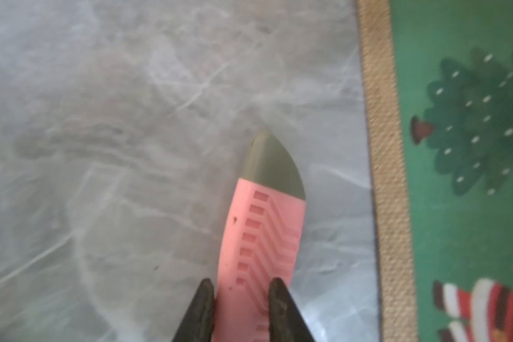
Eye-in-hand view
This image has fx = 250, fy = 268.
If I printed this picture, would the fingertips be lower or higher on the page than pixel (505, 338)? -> In the picture, the fingertips appear higher than pixel (505, 338).
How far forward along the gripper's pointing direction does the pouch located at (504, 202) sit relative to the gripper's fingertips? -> Close to 15 millimetres.
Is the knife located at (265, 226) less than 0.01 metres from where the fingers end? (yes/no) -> No
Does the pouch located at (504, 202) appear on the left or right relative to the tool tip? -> Right for the pouch located at (504, 202).
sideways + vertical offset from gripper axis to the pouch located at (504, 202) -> To center the pouch located at (504, 202) on the tool axis, the gripper moves 101 millimetres to the right and 29 millimetres up.
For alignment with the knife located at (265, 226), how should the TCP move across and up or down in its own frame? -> Move the gripper 10 millimetres to the right and 22 millimetres up.
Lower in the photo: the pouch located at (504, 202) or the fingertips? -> In the photo, the fingertips appear lower than the pouch located at (504, 202).
